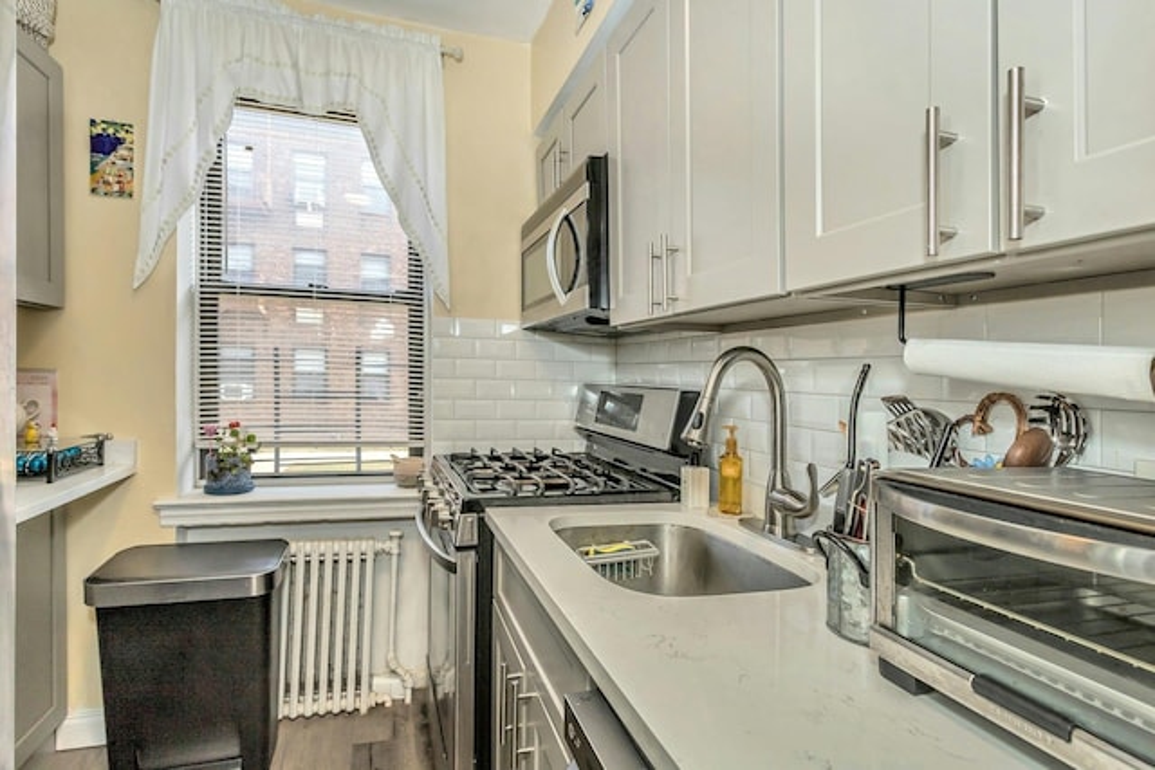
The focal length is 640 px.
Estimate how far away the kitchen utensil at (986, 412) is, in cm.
104.0
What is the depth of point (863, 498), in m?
1.11
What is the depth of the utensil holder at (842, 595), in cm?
89.5
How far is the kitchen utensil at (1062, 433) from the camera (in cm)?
93.2
